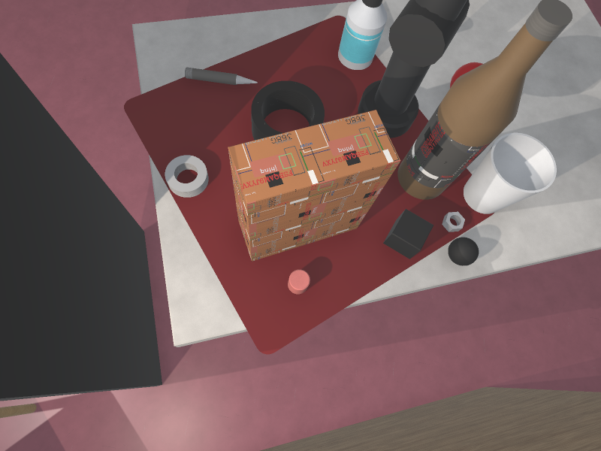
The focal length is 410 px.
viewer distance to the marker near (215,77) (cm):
63.3
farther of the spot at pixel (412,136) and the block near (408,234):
spot at pixel (412,136)
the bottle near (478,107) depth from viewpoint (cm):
42.1
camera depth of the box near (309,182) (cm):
38.0
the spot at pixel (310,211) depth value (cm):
44.5
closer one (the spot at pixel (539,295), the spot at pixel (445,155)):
spot at pixel (445,155)
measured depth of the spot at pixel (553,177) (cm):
51.9
